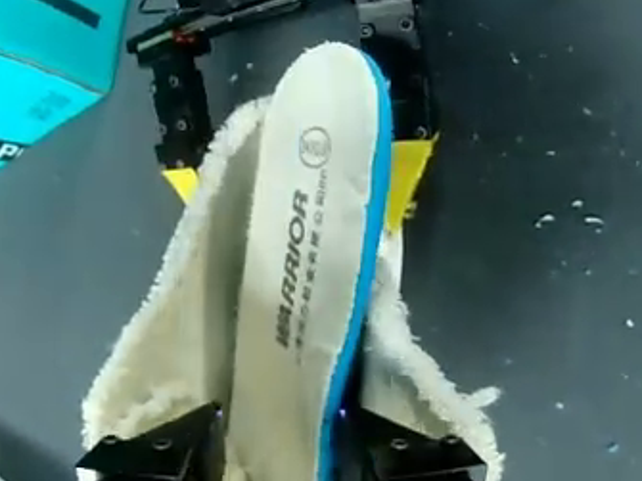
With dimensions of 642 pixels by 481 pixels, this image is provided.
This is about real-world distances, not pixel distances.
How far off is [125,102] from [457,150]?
0.722ft

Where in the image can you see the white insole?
[315,244]

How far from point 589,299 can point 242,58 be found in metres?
0.211

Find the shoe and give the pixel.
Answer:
(213, 366)

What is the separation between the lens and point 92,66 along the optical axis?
0.240 m

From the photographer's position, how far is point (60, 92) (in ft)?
0.773

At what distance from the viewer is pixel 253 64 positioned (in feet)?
0.683

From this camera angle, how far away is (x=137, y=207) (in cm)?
23.3

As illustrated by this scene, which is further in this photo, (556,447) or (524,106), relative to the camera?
(524,106)

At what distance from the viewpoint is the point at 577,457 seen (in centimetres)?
12.7

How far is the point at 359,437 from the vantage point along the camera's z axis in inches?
3.59

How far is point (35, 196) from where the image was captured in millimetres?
291

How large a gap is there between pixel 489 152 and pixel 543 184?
0.026 metres

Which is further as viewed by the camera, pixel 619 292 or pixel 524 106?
pixel 524 106

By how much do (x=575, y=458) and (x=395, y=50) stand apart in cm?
17.3

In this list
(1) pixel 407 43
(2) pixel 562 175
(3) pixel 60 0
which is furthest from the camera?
(3) pixel 60 0

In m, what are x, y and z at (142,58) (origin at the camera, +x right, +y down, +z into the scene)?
(-0.080, -0.086, 0.161)

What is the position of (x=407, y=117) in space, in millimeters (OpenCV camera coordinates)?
(29, -41, 129)

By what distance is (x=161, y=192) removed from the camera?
22.5cm
